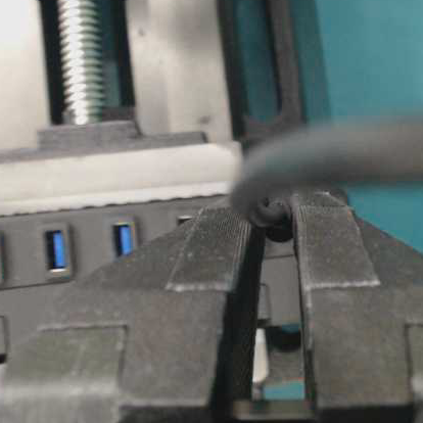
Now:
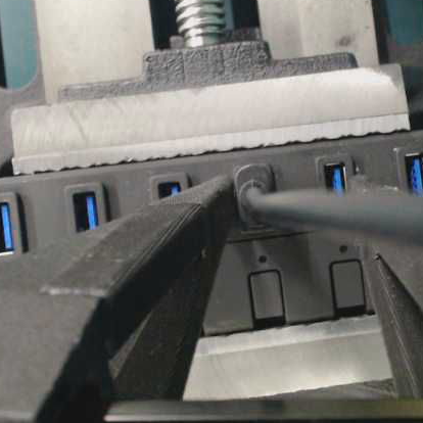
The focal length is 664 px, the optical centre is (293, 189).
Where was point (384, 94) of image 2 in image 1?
[227, 164]
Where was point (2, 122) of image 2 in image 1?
out of view
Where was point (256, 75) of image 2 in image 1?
[128, 147]
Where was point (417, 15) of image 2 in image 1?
[270, 98]
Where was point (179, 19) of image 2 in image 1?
[67, 101]
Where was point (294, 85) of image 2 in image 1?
[156, 156]
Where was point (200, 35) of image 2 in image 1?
[84, 114]
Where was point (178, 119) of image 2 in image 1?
[63, 180]
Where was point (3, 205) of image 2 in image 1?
out of view
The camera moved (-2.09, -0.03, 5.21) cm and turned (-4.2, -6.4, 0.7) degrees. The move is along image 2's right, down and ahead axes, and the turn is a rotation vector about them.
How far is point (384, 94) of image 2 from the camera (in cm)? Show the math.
Match in image 1: (227, 164)
Lens distortion: small
Without the rotation = (227, 164) rotated by (4.2, 6.4, -0.7) degrees = (301, 116)
Parallax in x = 301 - 384 = -83 px
Pixels from centre = 301 - 293 = 8 px
Depth = (focal length × move right - pixels from centre × move ahead) / parallax = (664 × (-2.09) - 8 × 5.21) / (-83) = (-1387.76 - 41.68) / (-83) = -1429.44 / (-83) = 17.2 cm
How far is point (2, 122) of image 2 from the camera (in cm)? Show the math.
Match in image 1: out of view, so can't triangulate
Estimated depth ≈ 20.8 cm
